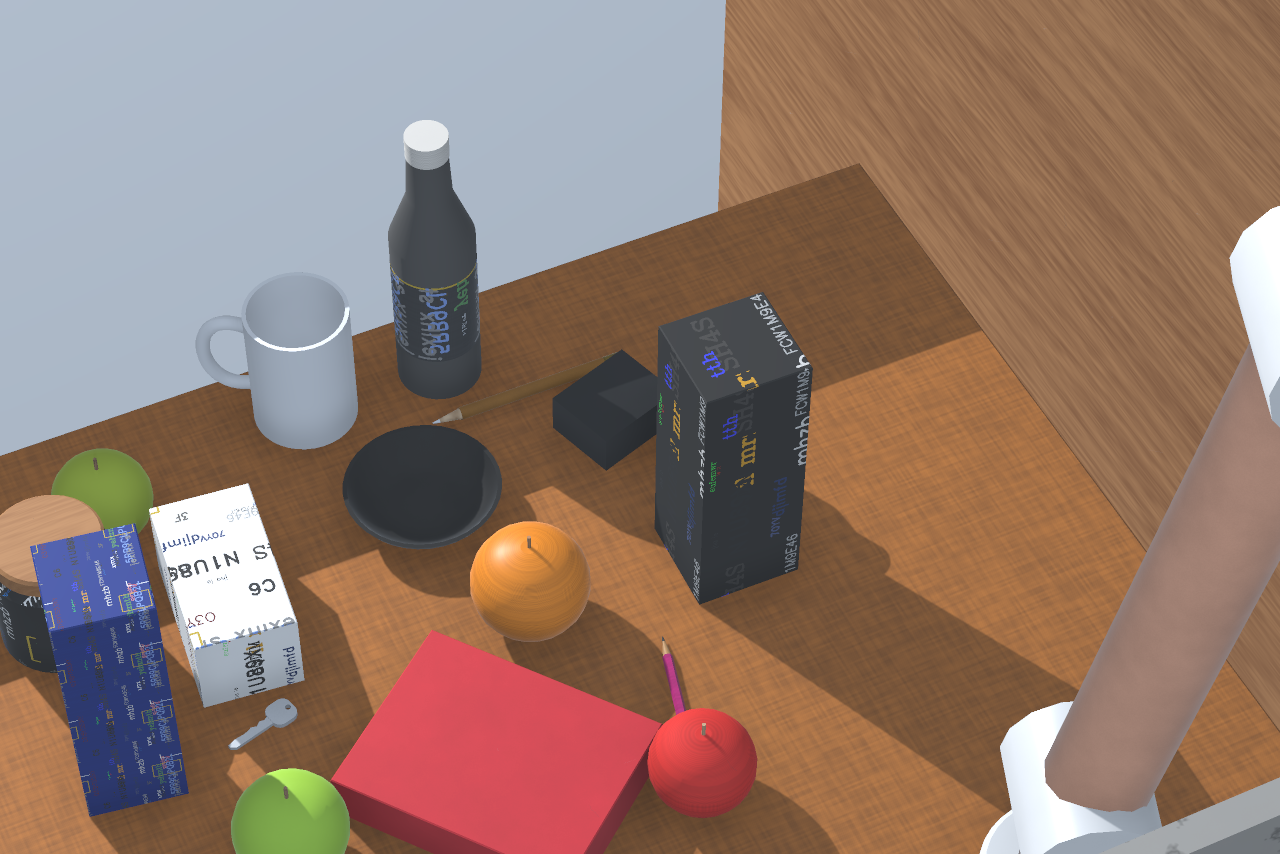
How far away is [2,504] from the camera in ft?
7.238

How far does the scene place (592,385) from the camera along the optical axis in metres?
2.240

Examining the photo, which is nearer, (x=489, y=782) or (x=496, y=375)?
(x=489, y=782)

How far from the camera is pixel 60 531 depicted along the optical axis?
2067 mm

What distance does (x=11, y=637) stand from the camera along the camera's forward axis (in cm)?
209.3

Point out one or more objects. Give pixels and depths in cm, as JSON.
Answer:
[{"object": "bowl", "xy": [422, 486], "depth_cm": 221.4}]

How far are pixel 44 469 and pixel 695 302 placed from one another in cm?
48.3

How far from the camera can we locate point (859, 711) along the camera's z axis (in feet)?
6.884

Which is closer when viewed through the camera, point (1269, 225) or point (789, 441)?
point (1269, 225)

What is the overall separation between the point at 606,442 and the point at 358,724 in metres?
0.271

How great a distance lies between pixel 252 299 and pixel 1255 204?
176.4 centimetres

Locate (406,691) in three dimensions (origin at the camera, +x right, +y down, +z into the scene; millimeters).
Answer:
(-151, 171, 2062)

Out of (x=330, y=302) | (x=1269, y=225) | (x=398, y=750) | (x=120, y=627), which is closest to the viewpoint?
(x=1269, y=225)

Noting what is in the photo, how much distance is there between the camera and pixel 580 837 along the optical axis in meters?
1.991

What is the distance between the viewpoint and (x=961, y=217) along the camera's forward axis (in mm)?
3645

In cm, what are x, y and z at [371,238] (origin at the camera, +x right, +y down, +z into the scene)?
(-22.0, -15.4, 261.8)

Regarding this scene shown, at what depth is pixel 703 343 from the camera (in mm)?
2029

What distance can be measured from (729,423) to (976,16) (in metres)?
1.941
